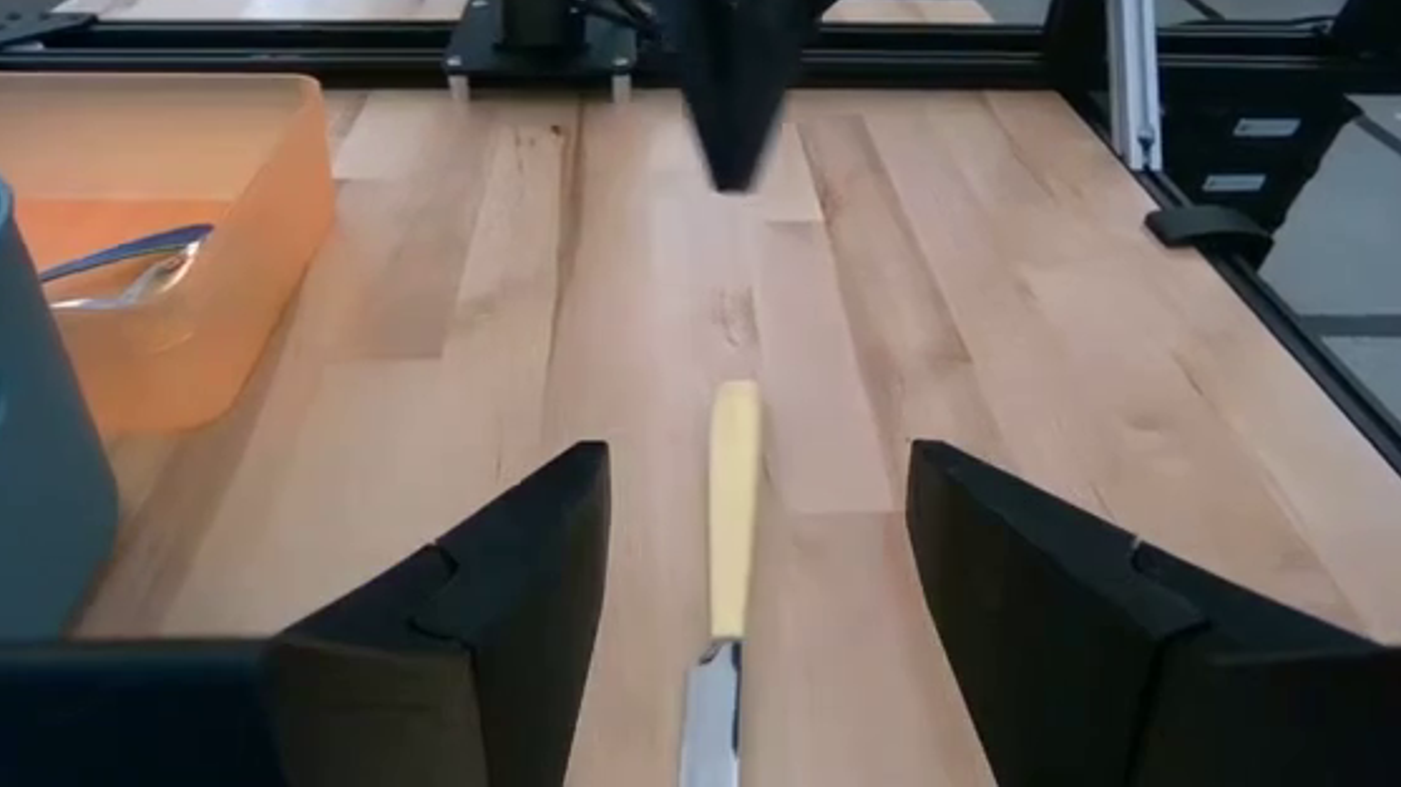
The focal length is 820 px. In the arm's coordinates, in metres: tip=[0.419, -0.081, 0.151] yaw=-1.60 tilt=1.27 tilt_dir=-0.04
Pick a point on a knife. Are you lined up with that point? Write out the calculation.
Knife: pixel (713, 727)
Spot straight below the gripper: below the picture
Gap right in the picture: about 0.002 m
Gap up in the picture: about 0.043 m
Picture right, in the arm's axes = (cos(yaw), sin(yaw)) = (cos(-1.60), sin(-1.60)) = (-0.029, -1.000)
Picture up, in the arm's axes = (-sin(yaw), cos(yaw)) = (1.000, -0.029)
Move = gap right * picture right + gap up * picture up = 0.002 * (-0.029, -1.000) + 0.043 * (1.000, -0.029) = (0.043, -0.003) m
Goal = tip + move = (0.419, -0.081) + (0.043, -0.003) = (0.462, -0.084) m
Distance to move = sqrt(0.043^2 + (-0.003)^2) = 0.043 m
Lined up (within 0.02 m)? 0.043 >= 0.02, so no
